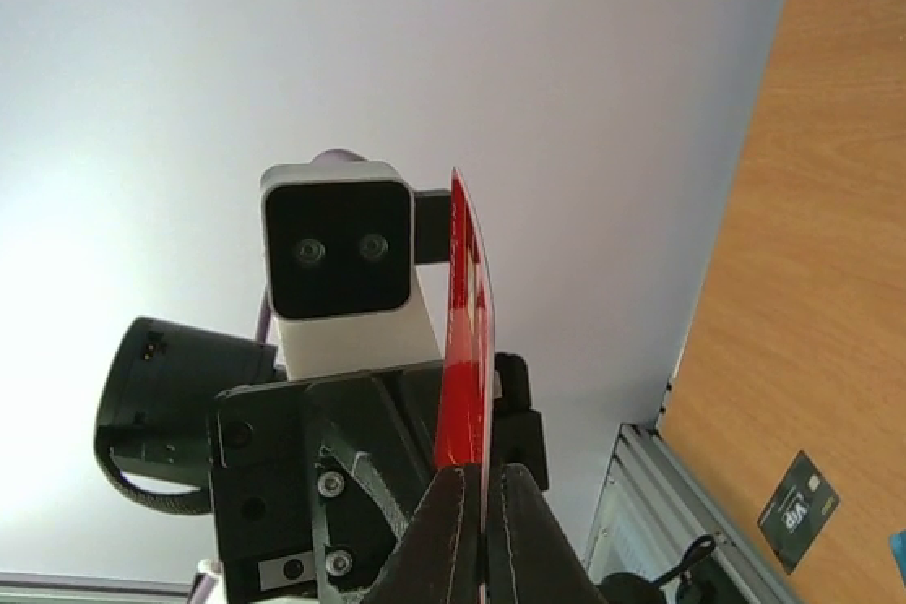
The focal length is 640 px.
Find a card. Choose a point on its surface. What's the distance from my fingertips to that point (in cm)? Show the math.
Where the fingertips would meet: pixel (483, 496), depth: about 9.5 cm
Card: pixel (802, 502), depth: about 49.7 cm
Forward = object depth - fingertip depth = 49.7 - 9.5 = 40.2 cm
Right of the fingertips: about 25.3 cm
Down from the fingertips: about 14.9 cm
Distance = sqrt(forward^2 + right^2 + down^2) = sqrt(40.2^2 + 25.3^2 + 14.9^2) = 49.8 cm
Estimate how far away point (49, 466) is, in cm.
70.5
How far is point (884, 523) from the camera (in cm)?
42.2
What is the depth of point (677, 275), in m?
0.766
